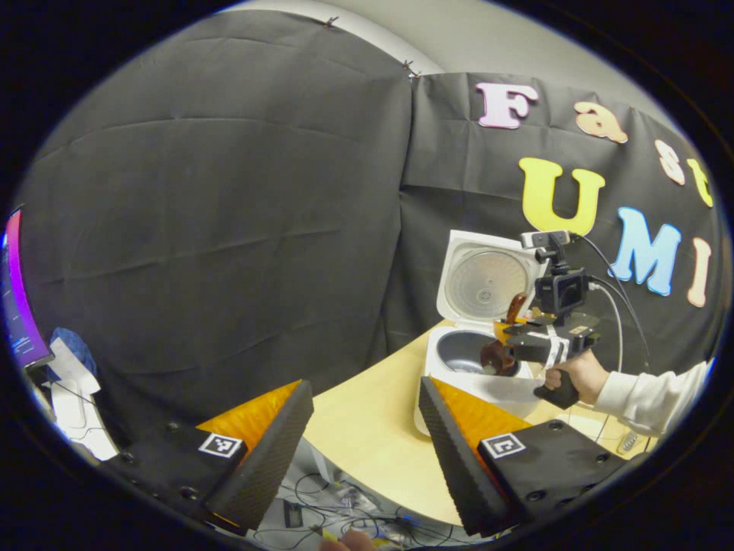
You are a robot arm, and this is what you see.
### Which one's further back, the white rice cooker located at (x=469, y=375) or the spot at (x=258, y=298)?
The spot at (x=258, y=298).

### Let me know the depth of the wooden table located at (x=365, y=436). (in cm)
41cm.

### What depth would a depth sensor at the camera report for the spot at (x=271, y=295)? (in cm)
76cm.

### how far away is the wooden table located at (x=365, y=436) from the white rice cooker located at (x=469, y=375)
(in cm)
26cm.

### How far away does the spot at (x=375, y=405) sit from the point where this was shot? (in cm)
50cm.

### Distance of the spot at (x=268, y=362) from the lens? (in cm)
80cm.

